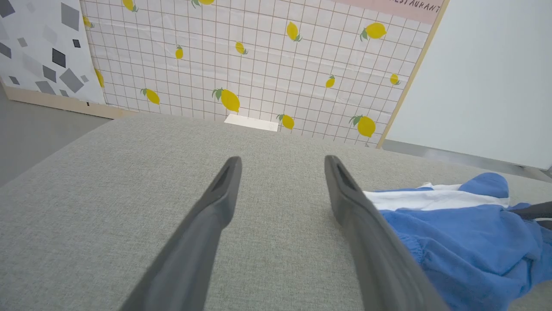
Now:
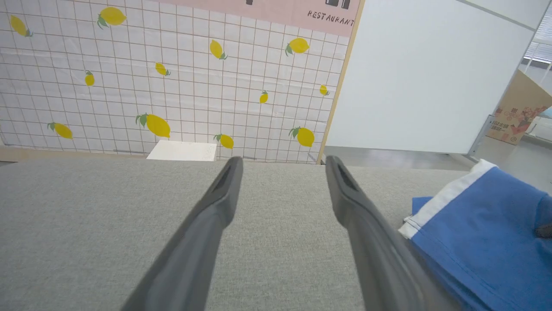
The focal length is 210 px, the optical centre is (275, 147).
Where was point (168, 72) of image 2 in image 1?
[245, 51]
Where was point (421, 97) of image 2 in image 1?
[504, 98]
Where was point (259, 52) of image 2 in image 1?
[333, 35]
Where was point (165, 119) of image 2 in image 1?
[237, 95]
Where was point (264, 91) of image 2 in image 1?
[331, 76]
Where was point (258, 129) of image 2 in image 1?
[319, 113]
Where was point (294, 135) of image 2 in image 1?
[354, 123]
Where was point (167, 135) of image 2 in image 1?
[236, 110]
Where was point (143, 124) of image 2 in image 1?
[218, 98]
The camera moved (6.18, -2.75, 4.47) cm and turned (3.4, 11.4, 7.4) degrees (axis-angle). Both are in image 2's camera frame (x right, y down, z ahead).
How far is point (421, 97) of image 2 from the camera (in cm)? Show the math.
In image 1: (504, 98)
Lens distortion: too large to triangulate
Estimated depth ≈ 109.1 cm
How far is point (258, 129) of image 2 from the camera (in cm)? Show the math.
In image 1: (319, 113)
Lens distortion: small
With the camera's turn undone = (319, 113) rotated by (-3.4, -11.4, -7.4) degrees = (273, 124)
Disparity in x = 273 - 258 = 15 px
Pixels from centre = 273 - 275 = -2 px
Depth = (focal length × move right - pixels from centre × move ahead) / disparity = (210 × 6.18 - (-2) × 4.47) / 15 = (1297.8 - (-8.94)) / 15 = 1306.74 / 15 = 87.1 cm
